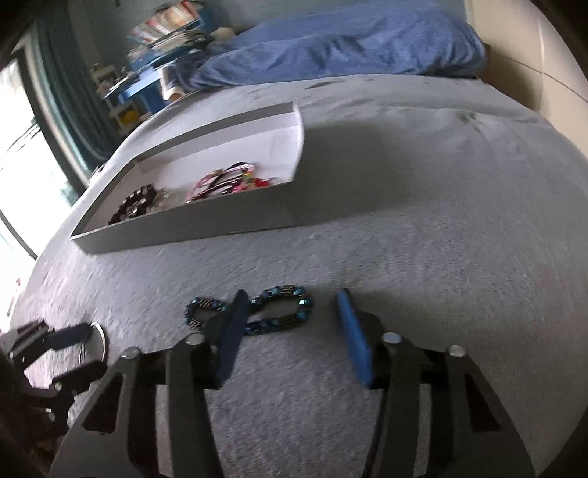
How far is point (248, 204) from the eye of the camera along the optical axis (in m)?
0.143

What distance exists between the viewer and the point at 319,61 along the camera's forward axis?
0.637 metres

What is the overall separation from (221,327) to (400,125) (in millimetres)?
298

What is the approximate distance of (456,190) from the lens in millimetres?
146

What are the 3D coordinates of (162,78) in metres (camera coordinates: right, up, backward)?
(-0.598, 0.758, -0.715)

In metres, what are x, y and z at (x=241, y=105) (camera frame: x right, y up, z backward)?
(-0.117, 0.326, -0.463)

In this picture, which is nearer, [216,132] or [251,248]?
[251,248]

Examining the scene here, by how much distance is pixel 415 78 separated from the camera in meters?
0.466

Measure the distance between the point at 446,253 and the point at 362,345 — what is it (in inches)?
3.38

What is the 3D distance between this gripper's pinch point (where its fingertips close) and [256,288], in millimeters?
23

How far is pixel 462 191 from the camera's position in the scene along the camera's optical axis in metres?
0.144

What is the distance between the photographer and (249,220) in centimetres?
15.6

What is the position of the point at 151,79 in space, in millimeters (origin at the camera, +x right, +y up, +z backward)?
(-949, 1103, -1015)

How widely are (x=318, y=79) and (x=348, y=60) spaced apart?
8.78 inches

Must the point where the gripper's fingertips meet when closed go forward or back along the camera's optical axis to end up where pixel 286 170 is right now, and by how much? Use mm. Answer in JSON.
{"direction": "forward", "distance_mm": 76}

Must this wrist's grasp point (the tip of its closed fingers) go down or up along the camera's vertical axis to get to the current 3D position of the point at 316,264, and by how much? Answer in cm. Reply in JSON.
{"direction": "up", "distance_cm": 2.3}

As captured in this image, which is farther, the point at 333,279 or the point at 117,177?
the point at 117,177

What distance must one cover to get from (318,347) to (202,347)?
0.056m

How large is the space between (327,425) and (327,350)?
3.8 cm

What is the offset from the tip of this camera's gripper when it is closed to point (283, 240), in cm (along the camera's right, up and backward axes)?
(-0.6, 3.7, -2.3)

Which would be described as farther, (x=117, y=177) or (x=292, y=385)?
(x=117, y=177)

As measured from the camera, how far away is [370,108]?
302mm

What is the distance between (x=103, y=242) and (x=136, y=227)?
74 millimetres

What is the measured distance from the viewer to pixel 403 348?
6.8 cm

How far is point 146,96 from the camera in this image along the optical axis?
131.1 centimetres

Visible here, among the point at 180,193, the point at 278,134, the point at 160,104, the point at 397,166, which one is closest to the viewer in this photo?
the point at 397,166

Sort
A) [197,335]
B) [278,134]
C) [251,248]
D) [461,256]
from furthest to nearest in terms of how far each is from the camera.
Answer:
[278,134]
[251,248]
[461,256]
[197,335]
